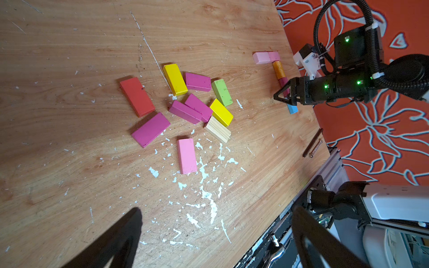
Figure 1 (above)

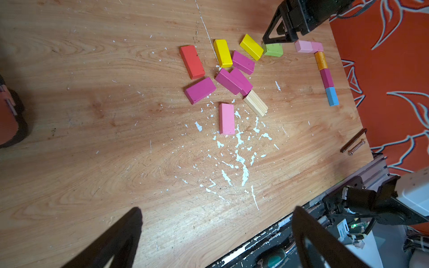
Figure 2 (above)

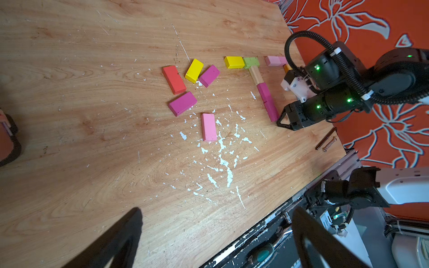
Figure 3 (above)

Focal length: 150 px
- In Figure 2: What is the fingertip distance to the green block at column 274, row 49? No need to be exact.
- 0.43 m
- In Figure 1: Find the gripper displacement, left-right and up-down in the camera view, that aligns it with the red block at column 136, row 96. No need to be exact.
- Left by 0.14 m, then up by 0.02 m
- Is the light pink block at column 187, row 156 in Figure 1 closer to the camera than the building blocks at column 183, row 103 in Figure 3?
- Yep
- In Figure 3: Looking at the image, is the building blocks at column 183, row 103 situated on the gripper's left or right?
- Left
